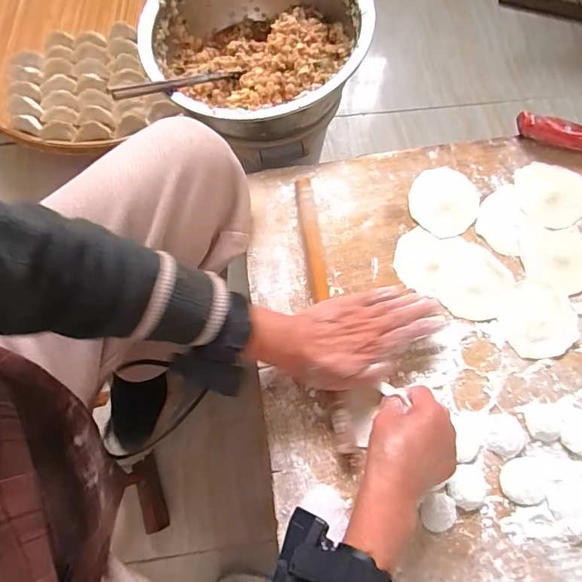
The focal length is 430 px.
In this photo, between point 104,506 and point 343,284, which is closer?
point 104,506

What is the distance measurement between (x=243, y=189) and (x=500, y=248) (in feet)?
0.997

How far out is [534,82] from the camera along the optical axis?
38.58 inches

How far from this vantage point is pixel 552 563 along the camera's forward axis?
16.24 inches

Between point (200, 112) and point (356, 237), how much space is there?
0.774 ft

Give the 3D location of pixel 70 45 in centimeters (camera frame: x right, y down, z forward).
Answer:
(-42.0, -46.9, 81.8)

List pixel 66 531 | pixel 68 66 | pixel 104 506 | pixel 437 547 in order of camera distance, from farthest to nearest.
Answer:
1. pixel 68 66
2. pixel 437 547
3. pixel 104 506
4. pixel 66 531

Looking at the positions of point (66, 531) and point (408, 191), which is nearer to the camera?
point (66, 531)

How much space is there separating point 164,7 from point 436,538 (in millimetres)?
714

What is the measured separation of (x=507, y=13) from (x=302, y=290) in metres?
1.018

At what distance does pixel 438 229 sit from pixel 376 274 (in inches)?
3.63

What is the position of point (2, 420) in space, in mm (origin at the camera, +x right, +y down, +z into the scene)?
(-169, 75, 257)

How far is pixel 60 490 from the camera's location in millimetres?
344

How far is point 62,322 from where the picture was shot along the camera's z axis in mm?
331

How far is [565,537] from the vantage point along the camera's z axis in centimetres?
41.5

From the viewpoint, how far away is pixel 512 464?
0.435m

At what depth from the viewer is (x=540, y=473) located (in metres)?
0.429

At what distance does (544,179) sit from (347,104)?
1.753ft

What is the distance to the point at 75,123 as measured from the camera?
77.9 centimetres

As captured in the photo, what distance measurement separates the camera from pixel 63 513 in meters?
0.339

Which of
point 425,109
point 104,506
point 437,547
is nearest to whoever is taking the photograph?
point 104,506

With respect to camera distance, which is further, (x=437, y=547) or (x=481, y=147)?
(x=481, y=147)

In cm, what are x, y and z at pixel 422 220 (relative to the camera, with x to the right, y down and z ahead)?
(15.5, -8.4, 50.4)
